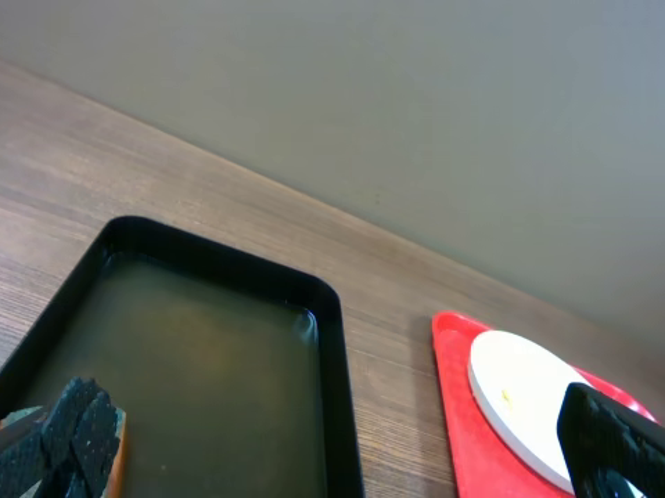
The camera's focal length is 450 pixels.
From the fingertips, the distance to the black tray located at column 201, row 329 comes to 24.8 cm.
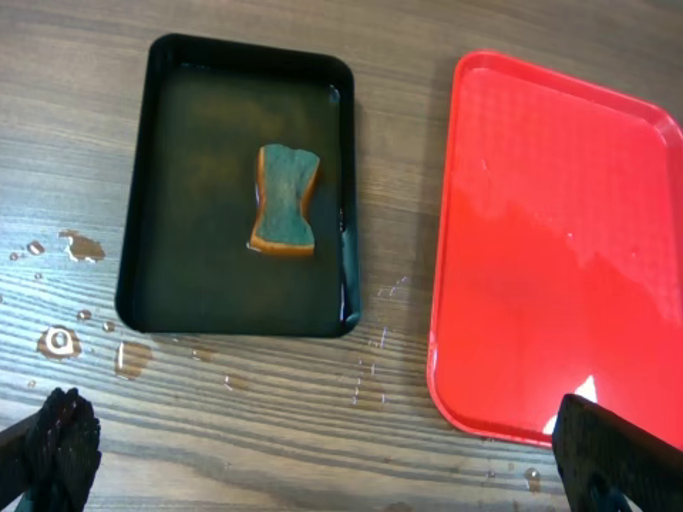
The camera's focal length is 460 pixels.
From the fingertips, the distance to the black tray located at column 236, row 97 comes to 39.9 cm.
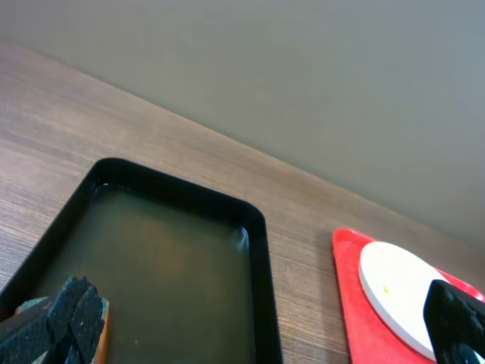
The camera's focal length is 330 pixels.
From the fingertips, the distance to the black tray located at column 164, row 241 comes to 24.8 cm.
